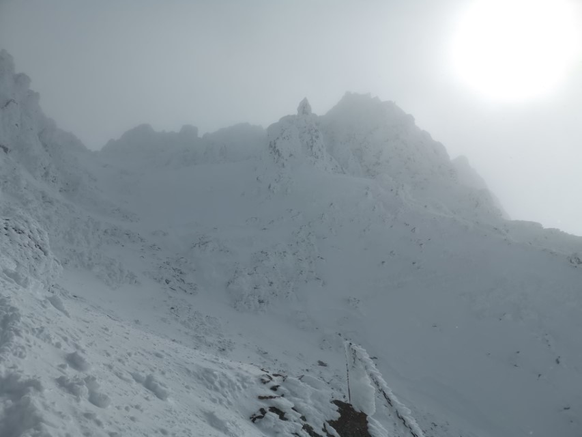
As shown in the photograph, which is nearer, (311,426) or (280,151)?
(311,426)

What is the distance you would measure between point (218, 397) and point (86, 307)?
11924 mm

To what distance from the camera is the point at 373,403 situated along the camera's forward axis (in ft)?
47.7

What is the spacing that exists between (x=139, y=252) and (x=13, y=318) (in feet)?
113

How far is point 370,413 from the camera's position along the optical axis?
14.4 m

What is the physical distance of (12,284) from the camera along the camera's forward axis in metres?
11.0

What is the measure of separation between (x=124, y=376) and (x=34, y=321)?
2780 mm

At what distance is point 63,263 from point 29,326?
2652 cm

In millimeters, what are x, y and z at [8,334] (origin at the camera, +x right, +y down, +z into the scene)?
(-6249, 2559, 7609)

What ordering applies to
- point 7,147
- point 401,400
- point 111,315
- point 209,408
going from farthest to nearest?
1. point 7,147
2. point 401,400
3. point 111,315
4. point 209,408

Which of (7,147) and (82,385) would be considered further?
(7,147)

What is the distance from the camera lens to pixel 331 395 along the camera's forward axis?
1569cm

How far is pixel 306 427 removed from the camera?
12.6 meters

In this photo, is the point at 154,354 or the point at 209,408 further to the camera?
the point at 154,354

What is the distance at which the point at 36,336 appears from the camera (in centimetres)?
841

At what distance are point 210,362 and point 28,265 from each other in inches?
340

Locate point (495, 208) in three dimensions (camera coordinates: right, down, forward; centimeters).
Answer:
(3931, -190, 6606)

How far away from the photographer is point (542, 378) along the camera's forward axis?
2909cm

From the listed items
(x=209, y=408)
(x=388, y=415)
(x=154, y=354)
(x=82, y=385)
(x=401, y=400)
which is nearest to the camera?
(x=82, y=385)

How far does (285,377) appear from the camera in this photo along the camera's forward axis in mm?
16188

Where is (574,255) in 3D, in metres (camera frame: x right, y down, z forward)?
(31.67, 4.08, 38.47)

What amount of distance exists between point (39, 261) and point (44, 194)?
96.0 feet

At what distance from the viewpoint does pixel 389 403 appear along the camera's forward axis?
13.2 m
